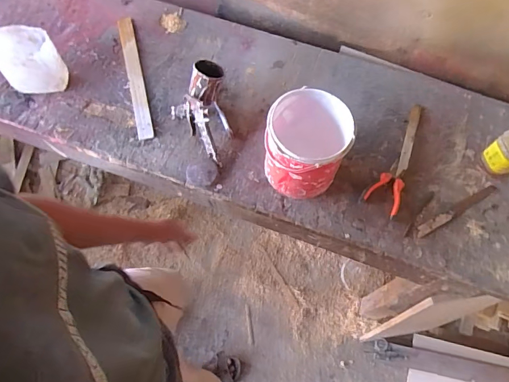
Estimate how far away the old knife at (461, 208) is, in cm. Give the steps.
Edge pixels: (416, 234), (495, 186)
True size across the line of sight ≈ 22.1 cm
Size in pixels = sqrt((495 - 416)^2 + (234 - 186)^2) = 92 px
Focal length ≈ 380 px
Distance = focal length * true size / size in pixels = 380 * 22.1 / 92 = 91.3 cm
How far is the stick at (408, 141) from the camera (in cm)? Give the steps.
Edge pixels: (416, 104), (400, 176)
True size across the line of sight ≈ 19.0 cm
Size in pixels = sqrt((416 - 400)^2 + (176 - 104)^2) = 74 px
Distance = focal length * true size / size in pixels = 380 * 19.0 / 74 = 97.6 cm
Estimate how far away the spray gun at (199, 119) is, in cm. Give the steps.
Edge pixels: (203, 59), (218, 166)
True size across the line of sight ≈ 26.9 cm
Size in pixels = sqrt((218 - 203)^2 + (166 - 59)^2) = 108 px
Distance = focal length * true size / size in pixels = 380 * 26.9 / 108 = 94.6 cm
